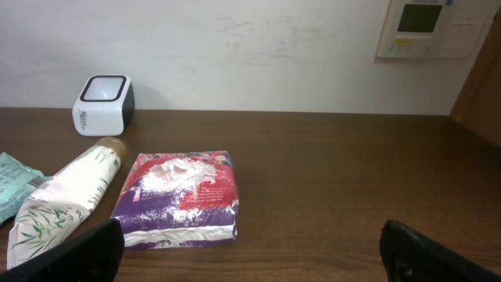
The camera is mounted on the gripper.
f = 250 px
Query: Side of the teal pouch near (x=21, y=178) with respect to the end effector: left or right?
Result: left
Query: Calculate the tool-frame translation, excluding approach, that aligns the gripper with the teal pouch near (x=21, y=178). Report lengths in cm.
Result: 28.5 left, 10.4 down
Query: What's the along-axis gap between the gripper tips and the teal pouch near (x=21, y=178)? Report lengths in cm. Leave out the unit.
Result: 19.2
